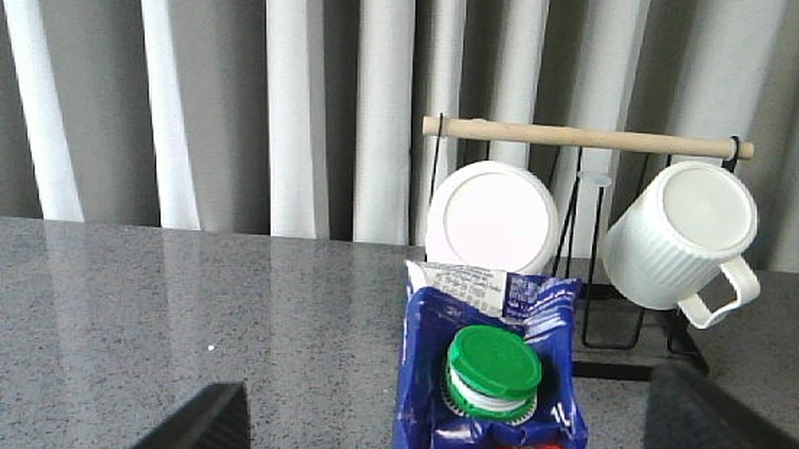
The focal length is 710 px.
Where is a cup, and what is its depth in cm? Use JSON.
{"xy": [689, 225], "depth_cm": 46.6}
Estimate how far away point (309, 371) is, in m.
0.52
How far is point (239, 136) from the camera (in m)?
0.69
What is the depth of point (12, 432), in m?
0.44
